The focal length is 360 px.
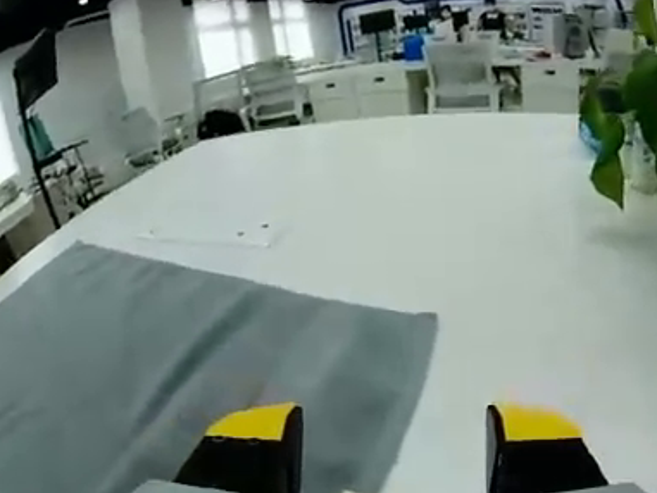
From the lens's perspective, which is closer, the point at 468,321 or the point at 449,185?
the point at 468,321

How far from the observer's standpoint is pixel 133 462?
19.6 cm

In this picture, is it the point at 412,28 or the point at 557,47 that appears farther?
the point at 412,28

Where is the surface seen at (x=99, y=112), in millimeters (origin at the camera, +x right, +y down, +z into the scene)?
(-3264, -1810, 4117)

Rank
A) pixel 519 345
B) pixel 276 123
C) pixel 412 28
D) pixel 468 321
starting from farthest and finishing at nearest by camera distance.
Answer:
pixel 412 28, pixel 276 123, pixel 468 321, pixel 519 345

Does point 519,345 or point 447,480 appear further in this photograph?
point 519,345

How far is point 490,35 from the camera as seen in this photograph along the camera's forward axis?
240.8 cm

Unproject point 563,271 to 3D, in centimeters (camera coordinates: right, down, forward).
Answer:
(19.7, 2.2, 26.3)

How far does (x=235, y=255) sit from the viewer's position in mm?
415

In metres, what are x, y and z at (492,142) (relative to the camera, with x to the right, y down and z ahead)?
(0.285, -0.187, 0.582)

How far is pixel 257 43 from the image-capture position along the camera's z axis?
19.248ft

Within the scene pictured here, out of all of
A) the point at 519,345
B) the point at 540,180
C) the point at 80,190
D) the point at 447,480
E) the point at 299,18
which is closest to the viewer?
the point at 447,480

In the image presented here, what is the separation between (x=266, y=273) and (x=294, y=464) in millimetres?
291

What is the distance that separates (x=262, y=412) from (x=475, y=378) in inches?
6.19

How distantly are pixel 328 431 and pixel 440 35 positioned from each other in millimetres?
3276

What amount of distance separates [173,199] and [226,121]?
212.1cm

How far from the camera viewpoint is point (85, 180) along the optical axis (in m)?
2.23

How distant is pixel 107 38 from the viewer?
3973 millimetres

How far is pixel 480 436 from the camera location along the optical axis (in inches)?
6.68

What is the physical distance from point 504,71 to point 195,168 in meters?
2.18

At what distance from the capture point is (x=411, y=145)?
0.64 metres

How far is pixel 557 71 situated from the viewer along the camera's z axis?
5.942ft

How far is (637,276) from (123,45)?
206.78 inches
